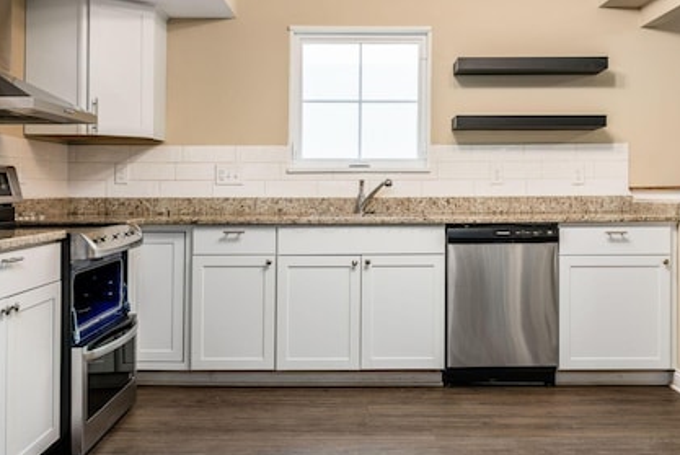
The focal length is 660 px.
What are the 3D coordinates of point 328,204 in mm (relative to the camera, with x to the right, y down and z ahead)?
(-68, -141, 4034)

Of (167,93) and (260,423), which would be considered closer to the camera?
(260,423)

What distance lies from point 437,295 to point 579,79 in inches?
66.1

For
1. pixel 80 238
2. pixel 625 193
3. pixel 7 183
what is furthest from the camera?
pixel 625 193

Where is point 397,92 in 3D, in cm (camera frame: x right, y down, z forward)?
(36, -85, 411)

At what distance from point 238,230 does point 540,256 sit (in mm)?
1605

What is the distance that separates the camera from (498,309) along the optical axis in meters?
3.47

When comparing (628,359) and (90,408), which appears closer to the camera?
(90,408)

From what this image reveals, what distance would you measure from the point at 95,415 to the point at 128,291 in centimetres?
65

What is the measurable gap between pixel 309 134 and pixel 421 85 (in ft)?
2.51

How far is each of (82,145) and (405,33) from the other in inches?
83.0

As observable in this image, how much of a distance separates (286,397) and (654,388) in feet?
6.40

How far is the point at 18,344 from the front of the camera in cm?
218

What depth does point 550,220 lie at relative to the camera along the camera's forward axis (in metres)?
3.47

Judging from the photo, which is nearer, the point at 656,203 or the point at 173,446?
the point at 173,446

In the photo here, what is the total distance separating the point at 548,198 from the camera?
13.2 feet

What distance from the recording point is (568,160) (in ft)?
13.2

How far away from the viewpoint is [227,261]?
138 inches

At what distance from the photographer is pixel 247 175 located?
4060 millimetres

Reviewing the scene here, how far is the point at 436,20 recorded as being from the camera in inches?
159

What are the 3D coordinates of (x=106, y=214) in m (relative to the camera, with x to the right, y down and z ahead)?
(-1.41, -0.08, 4.02)

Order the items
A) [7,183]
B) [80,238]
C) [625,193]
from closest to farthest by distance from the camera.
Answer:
1. [80,238]
2. [7,183]
3. [625,193]

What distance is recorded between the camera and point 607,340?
348 cm
